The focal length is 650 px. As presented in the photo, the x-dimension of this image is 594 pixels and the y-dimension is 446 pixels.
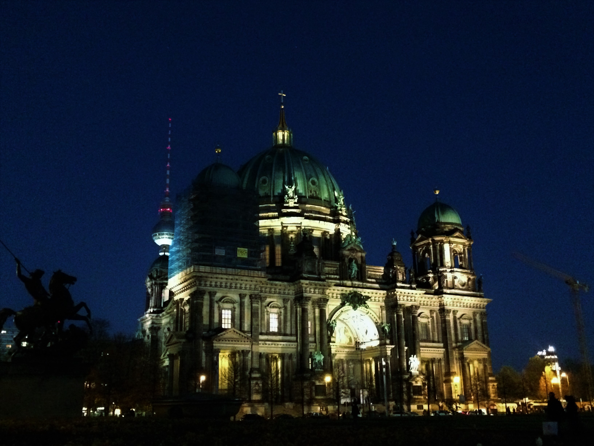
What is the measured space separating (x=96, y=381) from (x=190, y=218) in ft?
73.0

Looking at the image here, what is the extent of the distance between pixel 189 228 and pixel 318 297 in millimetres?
17655

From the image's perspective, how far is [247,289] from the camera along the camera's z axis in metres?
75.3

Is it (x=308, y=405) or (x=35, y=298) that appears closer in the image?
(x=35, y=298)

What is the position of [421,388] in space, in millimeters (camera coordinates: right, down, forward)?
(15447, 20397, 79875)

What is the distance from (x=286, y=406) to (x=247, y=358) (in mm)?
6828

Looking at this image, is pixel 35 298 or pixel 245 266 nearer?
pixel 35 298

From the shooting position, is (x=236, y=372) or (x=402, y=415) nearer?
(x=402, y=415)

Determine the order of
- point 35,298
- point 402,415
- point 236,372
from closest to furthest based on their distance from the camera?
point 35,298, point 402,415, point 236,372

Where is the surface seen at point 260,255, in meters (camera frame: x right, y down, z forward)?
(-4.51, 4.04, 79.94)

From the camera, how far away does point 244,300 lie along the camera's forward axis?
246ft

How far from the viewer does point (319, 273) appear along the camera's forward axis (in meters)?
79.9

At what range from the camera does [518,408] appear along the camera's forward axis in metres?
77.6

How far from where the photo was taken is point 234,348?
233ft

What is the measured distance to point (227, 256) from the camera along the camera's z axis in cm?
7588

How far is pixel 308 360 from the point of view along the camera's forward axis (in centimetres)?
7462

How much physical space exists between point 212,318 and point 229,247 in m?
9.01

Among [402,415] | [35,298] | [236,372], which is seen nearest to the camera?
[35,298]

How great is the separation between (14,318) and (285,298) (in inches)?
1935

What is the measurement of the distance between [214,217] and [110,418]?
1712 inches

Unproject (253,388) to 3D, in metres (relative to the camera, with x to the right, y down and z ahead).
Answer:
(-4.76, 18.24, 71.19)

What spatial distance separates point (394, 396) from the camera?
79.6 meters

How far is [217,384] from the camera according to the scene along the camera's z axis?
6950 centimetres
